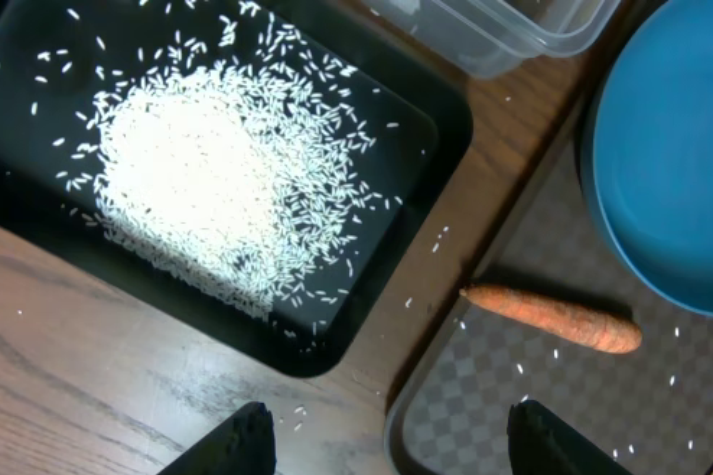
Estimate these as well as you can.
Dragging the carrot to the left in the image: toward the centre or away from the centre?
Options: toward the centre | away from the centre
=> toward the centre
Is a rightward sweep from the image centre the one that risks meeting the black tray at x=16, y=199?
Options: no | yes
=> no
To tow the carrot closer to the centre of the photo, which side of it should the rope be tied to, right or left?
Options: left | right
=> left
